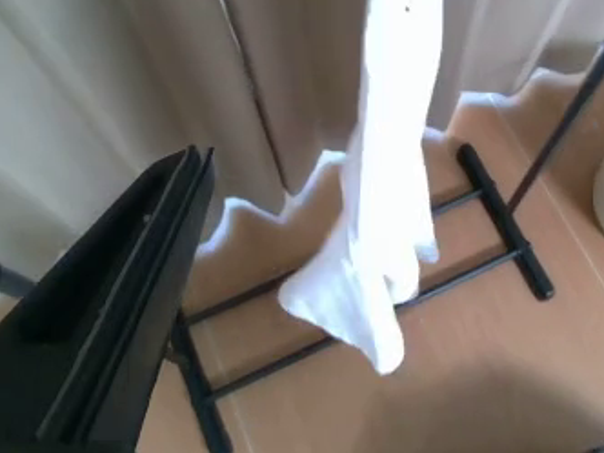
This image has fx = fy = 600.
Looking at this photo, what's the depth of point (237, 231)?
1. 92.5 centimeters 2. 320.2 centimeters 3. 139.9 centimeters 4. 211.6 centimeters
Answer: 3.
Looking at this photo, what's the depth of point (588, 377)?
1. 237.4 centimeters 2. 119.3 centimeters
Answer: 2.
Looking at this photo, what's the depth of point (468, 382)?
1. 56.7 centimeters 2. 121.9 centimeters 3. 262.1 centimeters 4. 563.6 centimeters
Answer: 2.
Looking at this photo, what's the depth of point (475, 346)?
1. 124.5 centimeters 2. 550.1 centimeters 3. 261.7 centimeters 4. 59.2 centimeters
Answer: 1.
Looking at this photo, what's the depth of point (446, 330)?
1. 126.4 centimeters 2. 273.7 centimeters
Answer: 1.
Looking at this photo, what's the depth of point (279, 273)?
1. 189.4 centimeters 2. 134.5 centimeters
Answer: 2.
